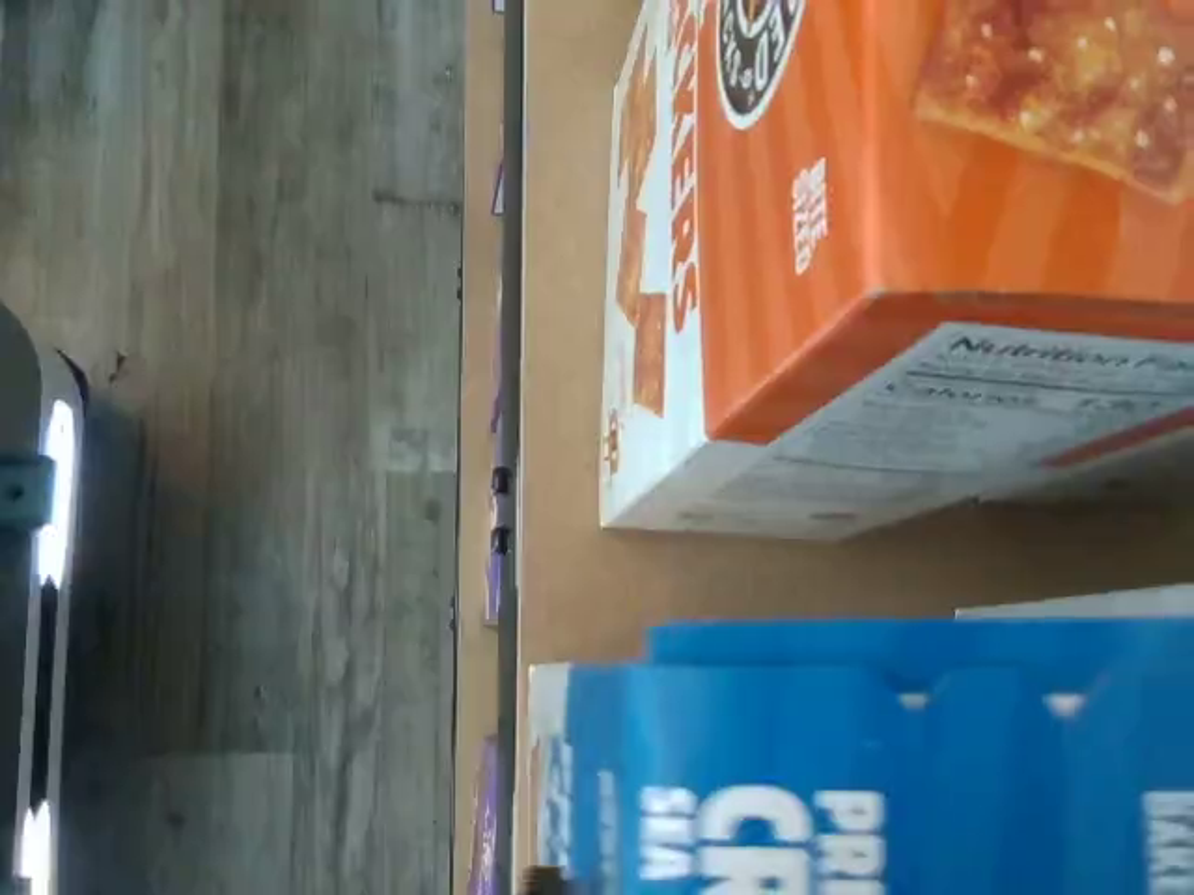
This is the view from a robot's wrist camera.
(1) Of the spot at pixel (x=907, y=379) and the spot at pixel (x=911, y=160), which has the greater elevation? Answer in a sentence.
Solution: The one that's higher is the spot at pixel (x=911, y=160).
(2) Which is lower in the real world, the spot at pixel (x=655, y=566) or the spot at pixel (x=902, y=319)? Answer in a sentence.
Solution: The one that's lower is the spot at pixel (x=655, y=566).
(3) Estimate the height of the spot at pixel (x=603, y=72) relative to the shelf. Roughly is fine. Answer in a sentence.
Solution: Relative to the shelf, the height of the spot at pixel (x=603, y=72) is 0 mm.
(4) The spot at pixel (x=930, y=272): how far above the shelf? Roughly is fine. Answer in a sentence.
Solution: The spot at pixel (x=930, y=272) is 211 mm above the shelf.
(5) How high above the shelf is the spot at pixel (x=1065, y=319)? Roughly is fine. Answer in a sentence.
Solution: Relative to the shelf, the height of the spot at pixel (x=1065, y=319) is 205 mm.
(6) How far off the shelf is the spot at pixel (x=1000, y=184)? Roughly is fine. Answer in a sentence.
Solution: Relative to the shelf, the height of the spot at pixel (x=1000, y=184) is 211 mm.
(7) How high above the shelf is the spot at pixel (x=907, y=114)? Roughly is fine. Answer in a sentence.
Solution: Relative to the shelf, the height of the spot at pixel (x=907, y=114) is 210 mm.
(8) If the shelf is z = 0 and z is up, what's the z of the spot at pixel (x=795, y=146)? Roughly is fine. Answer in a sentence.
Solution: The spot at pixel (x=795, y=146) is 185 mm above the shelf.
